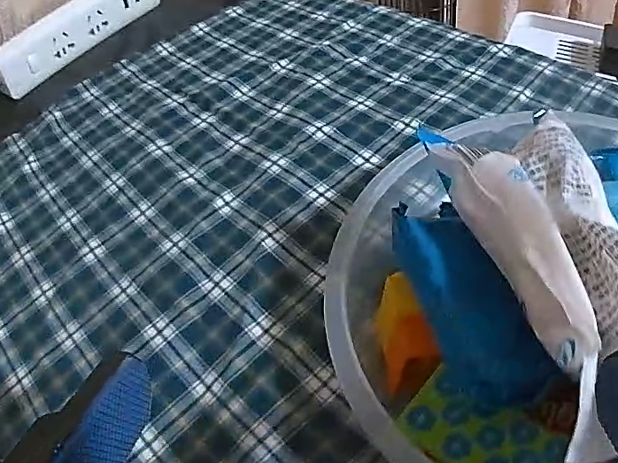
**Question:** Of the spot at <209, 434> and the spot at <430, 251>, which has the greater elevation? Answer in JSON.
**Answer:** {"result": "spot at <430, 251>"}

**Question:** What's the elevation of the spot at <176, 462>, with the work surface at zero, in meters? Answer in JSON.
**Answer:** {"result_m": 0.000}

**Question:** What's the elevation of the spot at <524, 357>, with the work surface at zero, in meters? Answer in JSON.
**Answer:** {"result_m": 0.059}

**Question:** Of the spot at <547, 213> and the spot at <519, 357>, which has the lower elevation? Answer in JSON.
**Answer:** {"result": "spot at <519, 357>"}

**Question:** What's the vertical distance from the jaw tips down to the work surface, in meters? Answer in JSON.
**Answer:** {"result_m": 0.095}

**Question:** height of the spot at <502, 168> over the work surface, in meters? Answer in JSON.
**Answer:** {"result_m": 0.085}

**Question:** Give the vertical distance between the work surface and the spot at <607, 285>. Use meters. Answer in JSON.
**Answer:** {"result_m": 0.088}

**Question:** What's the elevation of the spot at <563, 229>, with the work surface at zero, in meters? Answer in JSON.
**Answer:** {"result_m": 0.086}

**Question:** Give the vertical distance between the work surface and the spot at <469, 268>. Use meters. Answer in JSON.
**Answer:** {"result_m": 0.060}

